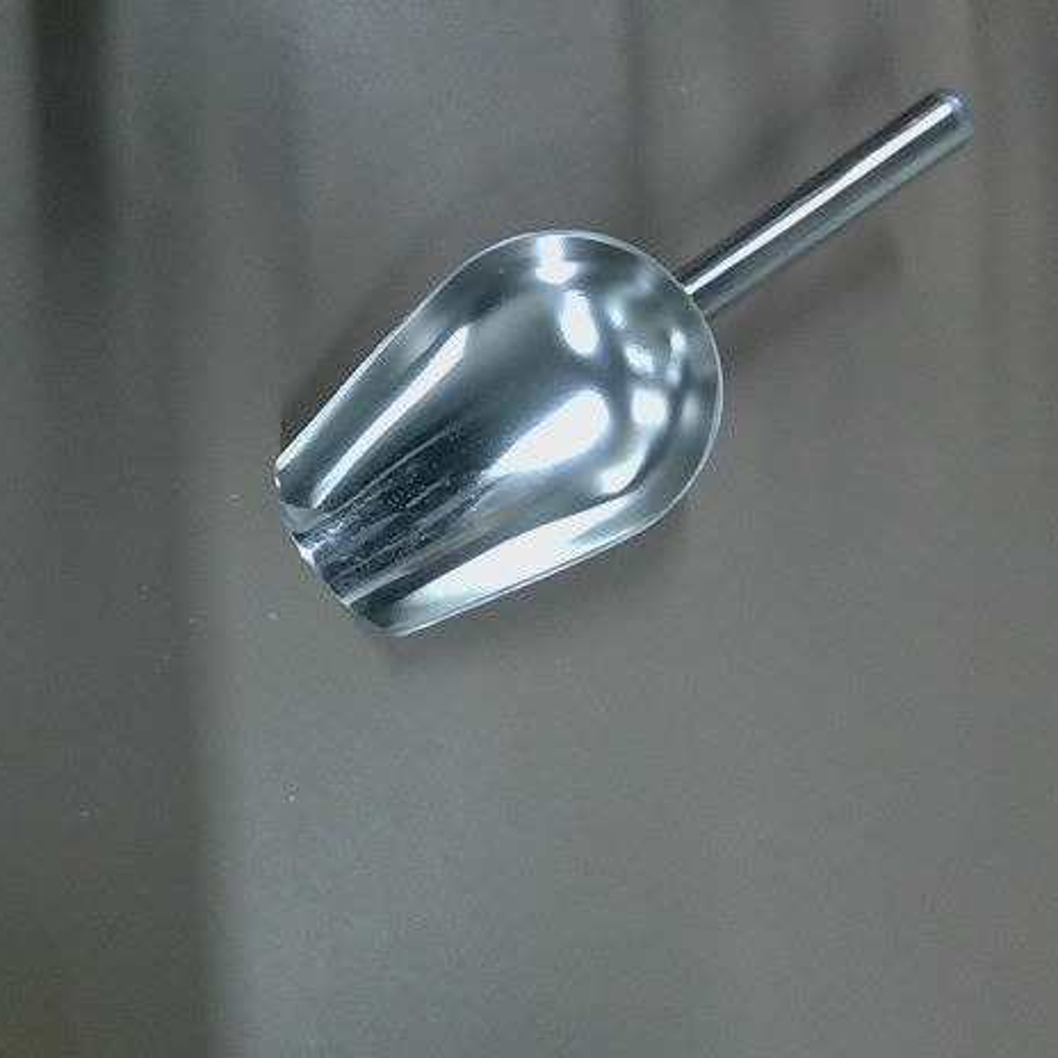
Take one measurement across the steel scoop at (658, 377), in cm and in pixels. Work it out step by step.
True size ≈ 8.0 cm
Opposite edges: (580, 232), (704, 463)
Size in pixels = √((704 - 580)² + (463 - 232)²) = 262 px
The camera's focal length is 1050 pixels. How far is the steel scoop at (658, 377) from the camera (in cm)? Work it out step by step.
Depth = focal length × true size / size in pixels = 1050 × 8.0 / 262 = 32.1 cm
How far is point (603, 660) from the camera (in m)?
0.370
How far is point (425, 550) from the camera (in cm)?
35.4
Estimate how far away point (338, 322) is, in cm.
35.9
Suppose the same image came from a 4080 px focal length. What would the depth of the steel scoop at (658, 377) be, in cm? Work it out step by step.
Depth = focal length × true size / size in pixels = 4080 × 8.0 / 262 = 124.6 cm
